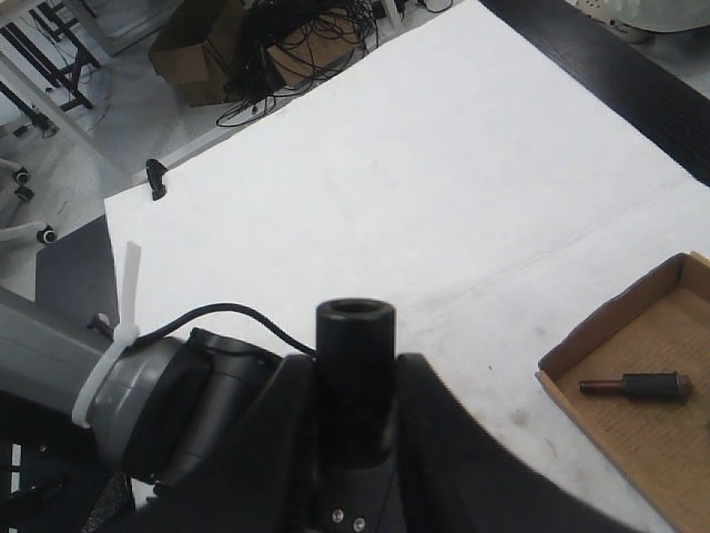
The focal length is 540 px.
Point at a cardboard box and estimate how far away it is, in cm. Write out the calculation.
Pixel: (193, 50)
Opposite edges: (149, 52), (235, 52)
Apparent size = 235 - 149 = 86 px
Real size: about 30.6 cm
Distance from the camera = focal length * real size / apparent size = 540 * 30.6 / 86 = 192.1 cm
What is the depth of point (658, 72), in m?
0.58
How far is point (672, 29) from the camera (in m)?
1.37
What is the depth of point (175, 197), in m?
0.74
